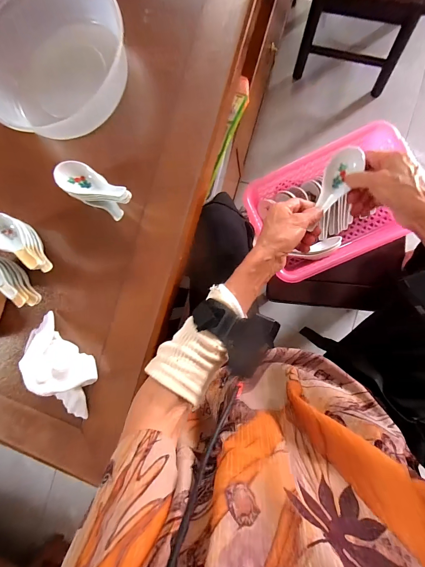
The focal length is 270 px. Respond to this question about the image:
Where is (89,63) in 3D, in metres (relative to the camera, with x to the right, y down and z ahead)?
(-0.205, -0.366, 0.446)

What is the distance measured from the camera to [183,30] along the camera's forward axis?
44.9 centimetres

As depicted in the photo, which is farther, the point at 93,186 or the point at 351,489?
the point at 93,186

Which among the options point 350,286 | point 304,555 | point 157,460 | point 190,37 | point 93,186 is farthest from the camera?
point 350,286

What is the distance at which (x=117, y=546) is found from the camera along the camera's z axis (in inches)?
6.73

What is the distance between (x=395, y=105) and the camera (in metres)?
0.79

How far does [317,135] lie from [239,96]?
47.6 centimetres

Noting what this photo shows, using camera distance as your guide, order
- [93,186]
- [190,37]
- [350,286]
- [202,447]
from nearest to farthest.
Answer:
[202,447]
[93,186]
[190,37]
[350,286]

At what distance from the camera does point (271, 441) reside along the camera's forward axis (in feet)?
0.89

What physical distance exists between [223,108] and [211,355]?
0.37 m

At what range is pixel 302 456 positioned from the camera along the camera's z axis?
275 millimetres

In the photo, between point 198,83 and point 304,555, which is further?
point 198,83

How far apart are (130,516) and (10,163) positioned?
809mm

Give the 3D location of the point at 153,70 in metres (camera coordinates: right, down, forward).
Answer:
(-0.100, -0.363, 0.457)

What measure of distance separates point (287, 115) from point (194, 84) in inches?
22.30

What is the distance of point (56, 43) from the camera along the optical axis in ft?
1.43

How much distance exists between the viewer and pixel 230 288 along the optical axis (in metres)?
0.32

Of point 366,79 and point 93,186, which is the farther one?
point 366,79

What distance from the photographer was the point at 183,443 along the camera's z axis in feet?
1.03

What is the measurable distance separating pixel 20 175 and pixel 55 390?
0.59m

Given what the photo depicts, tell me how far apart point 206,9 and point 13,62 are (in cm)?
32.4

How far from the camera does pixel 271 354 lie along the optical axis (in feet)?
1.42

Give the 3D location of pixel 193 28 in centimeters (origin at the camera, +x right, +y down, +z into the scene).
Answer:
(-3.3, -42.9, 45.1)
